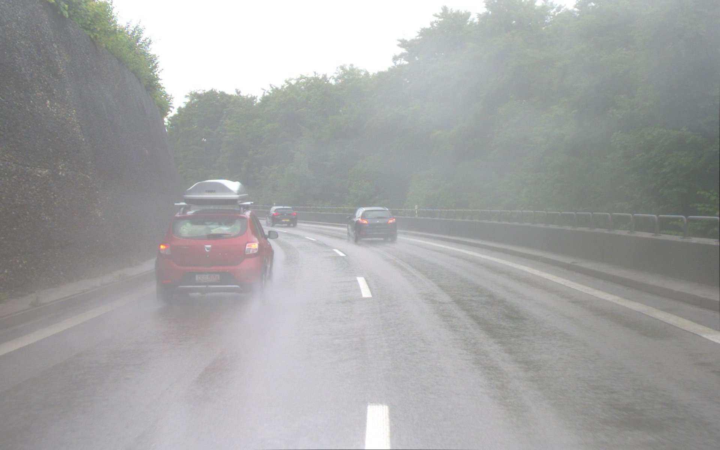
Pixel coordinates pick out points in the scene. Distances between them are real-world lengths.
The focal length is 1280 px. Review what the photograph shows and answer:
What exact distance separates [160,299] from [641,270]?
11.2 meters

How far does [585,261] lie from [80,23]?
13.8 metres

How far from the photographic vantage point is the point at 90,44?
1310 inches

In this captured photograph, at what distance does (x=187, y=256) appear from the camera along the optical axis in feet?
61.4

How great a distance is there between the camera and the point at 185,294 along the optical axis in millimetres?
18743

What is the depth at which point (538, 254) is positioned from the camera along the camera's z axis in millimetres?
35391

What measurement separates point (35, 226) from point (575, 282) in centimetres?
1036

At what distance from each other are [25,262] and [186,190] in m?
3.15

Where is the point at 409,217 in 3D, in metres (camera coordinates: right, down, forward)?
(2.11, -0.12, 52.59)

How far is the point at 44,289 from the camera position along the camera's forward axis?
20960 mm

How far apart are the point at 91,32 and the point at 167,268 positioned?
16.8 meters

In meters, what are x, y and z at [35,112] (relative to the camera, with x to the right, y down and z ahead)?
(-6.03, -2.00, 24.08)

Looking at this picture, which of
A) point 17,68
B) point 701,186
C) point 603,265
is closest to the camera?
point 17,68

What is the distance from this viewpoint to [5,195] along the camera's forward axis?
66.0 ft

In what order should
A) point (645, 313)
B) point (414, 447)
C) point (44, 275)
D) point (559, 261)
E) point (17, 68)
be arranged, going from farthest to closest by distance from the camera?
point (559, 261)
point (17, 68)
point (44, 275)
point (645, 313)
point (414, 447)

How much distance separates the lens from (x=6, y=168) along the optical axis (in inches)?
820

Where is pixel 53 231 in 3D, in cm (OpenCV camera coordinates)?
(-534, 19, 2256)

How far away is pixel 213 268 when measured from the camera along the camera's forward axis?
61.6 feet

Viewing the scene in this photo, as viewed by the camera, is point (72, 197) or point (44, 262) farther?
point (72, 197)

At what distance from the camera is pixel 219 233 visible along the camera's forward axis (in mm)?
18888

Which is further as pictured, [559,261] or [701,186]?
[701,186]

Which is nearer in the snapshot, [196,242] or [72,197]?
[196,242]

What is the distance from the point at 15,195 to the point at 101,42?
14874 mm
